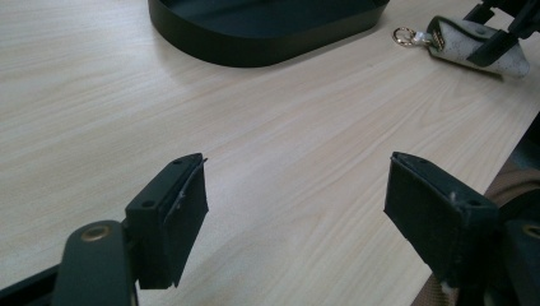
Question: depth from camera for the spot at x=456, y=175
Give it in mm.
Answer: 223

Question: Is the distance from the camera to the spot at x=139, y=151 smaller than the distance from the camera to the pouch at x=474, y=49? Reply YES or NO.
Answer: YES

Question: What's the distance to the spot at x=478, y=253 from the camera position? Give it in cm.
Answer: 6.7

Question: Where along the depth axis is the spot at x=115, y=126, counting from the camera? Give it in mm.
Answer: 177

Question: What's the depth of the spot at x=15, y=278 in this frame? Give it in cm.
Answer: 12.3

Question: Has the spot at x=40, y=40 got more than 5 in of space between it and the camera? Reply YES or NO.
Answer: YES

